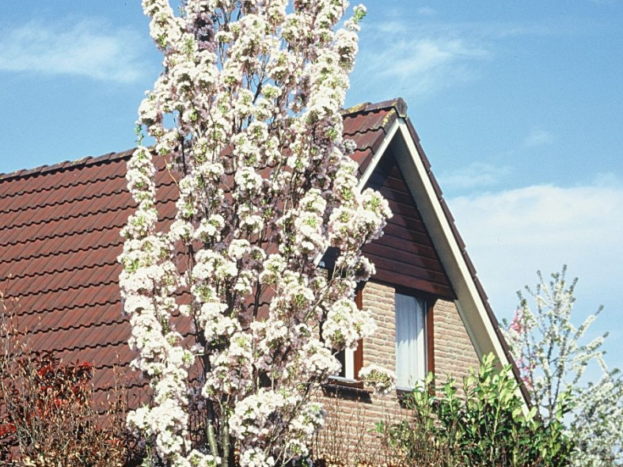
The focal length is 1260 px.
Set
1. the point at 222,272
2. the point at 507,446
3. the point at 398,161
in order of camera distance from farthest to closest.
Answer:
the point at 398,161, the point at 507,446, the point at 222,272

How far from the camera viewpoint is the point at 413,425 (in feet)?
53.0

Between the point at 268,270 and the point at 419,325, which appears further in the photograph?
the point at 419,325

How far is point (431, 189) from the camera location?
1919cm

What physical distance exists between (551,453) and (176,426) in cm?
616

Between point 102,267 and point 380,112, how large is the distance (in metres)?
4.53

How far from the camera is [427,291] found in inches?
759

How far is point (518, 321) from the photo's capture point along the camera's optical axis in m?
26.5

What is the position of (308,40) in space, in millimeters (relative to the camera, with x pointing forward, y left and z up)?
(12923, 32, 1972)

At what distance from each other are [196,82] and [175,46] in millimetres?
742

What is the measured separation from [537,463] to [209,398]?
5.50 metres

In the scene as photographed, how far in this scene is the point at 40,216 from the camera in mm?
19573

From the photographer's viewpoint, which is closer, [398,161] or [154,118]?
[154,118]

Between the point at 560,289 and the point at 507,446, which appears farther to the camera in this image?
the point at 560,289

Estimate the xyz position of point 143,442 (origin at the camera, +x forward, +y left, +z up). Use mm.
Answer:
(12279, 1635, -2040)

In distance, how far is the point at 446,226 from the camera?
63.6 feet

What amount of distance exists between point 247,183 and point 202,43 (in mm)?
1941

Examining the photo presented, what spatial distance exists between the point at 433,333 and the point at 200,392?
7.55 m

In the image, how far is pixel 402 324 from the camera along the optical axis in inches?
746

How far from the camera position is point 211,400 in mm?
11939

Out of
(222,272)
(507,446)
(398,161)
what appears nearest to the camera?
(222,272)

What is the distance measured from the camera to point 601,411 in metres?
21.4

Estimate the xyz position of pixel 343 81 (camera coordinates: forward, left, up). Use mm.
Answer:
(12397, -311, 1487)
